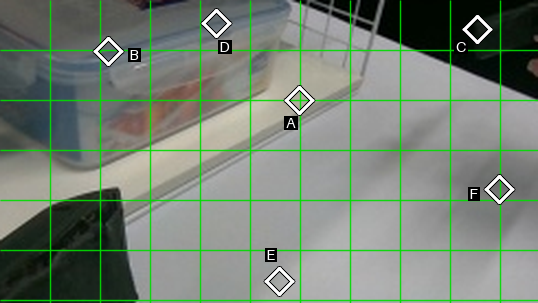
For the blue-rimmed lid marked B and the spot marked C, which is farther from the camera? spot marked C
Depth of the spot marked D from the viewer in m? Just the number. 0.303
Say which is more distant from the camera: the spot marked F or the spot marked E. spot marked F
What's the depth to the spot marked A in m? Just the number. 0.392
